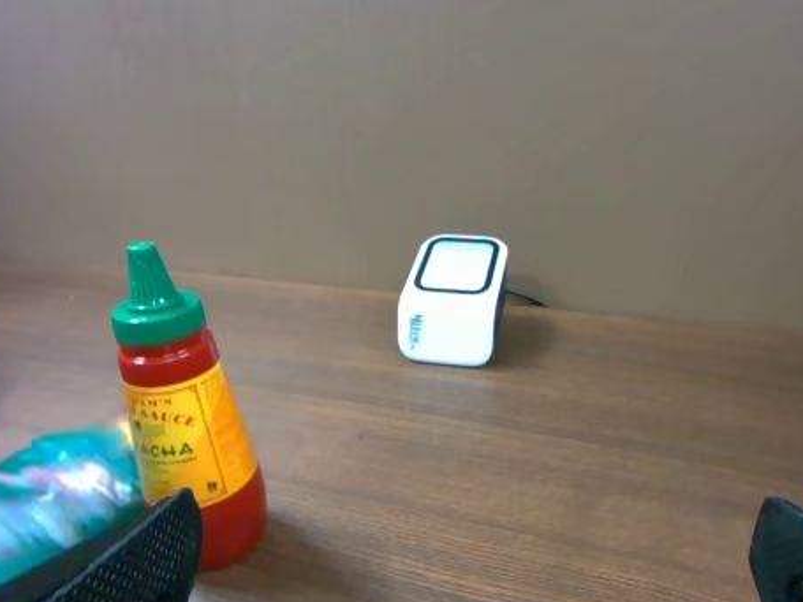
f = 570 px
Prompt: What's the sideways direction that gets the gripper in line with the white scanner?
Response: left

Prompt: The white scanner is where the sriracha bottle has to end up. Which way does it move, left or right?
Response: right

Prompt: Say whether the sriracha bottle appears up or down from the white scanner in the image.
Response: down

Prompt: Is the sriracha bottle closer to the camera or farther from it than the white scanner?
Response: closer

